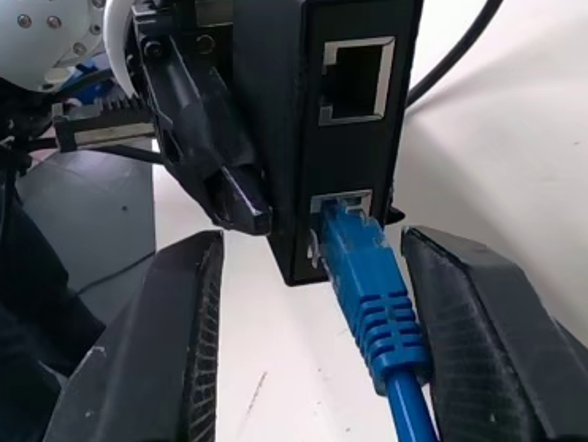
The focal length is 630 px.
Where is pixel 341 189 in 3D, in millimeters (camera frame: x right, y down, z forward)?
(8, -6, 113)

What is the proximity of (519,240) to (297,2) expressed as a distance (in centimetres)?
15.0

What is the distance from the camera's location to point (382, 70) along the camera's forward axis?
0.336 feet

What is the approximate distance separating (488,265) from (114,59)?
0.144 meters

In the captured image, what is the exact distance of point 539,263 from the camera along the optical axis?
20.8 cm

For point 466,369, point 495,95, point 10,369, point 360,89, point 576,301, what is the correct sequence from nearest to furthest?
point 466,369 → point 360,89 → point 576,301 → point 495,95 → point 10,369

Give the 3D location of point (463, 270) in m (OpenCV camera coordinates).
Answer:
(0.020, 0.006, 0.077)

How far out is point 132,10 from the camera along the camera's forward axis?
0.168 m

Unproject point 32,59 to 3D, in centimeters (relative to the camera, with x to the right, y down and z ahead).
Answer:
(-10.6, -6.5, 24.3)

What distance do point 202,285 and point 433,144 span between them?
0.207 metres

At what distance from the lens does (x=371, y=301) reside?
96mm

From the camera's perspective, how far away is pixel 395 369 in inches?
3.51

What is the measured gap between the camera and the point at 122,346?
0.066 m

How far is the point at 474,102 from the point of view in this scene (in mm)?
269

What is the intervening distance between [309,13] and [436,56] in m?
0.233

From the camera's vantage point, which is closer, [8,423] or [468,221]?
[468,221]

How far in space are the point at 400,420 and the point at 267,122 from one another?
0.059 metres

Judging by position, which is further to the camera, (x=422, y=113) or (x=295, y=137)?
(x=422, y=113)

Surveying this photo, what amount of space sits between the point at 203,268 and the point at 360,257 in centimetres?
3.4

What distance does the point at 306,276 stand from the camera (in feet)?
0.408

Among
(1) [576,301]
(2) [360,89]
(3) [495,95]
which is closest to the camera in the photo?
(2) [360,89]

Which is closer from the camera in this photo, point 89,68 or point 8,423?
point 89,68

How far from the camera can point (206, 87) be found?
0.135 metres
